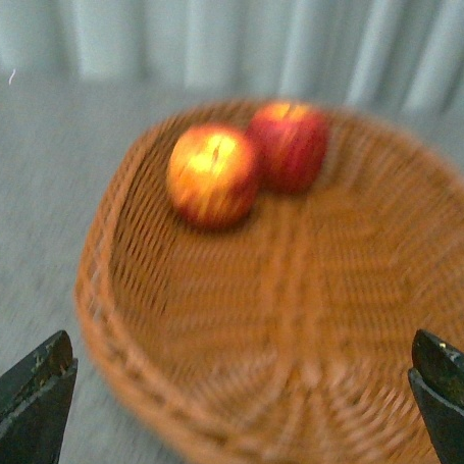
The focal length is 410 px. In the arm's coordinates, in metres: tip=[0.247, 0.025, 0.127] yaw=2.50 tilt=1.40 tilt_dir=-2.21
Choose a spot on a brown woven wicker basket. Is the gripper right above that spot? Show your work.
Brown woven wicker basket: at (254, 341)
Going straight down, the gripper lands at: (220, 438)
Error right in the picture ≈ 0.025 m
Error up in the picture ≈ 0.081 m
Picture right, in the arm's axes = (cos(yaw), sin(yaw)) = (cos(2.50), sin(2.50)) = (-0.801, 0.598)
Picture up, in the arm's axes = (-sin(yaw), cos(yaw)) = (-0.598, -0.801)
Move = error right · picture right + error up · picture up = 0.025 · (-0.801, 0.598) + 0.081 · (-0.598, -0.801) = (-0.068, -0.050) m
New position = tip + move = (0.247, 0.025) + (-0.068, -0.050) = (0.179, -0.025) m
Length of the move = √((-0.068)² + (-0.050)²) = 0.084 m
Lined up (within 0.02 m)? 0.084 ≥ 0.02, so no
